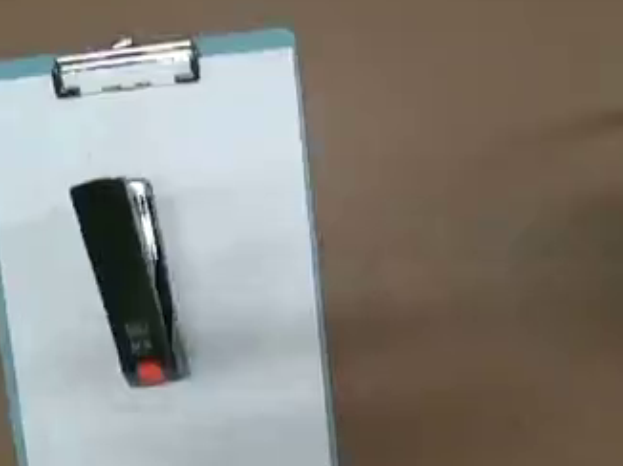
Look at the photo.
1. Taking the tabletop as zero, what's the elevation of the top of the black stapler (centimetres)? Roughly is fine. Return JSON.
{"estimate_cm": 6}
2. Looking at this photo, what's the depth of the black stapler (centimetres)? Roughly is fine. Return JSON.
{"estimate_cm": 44}
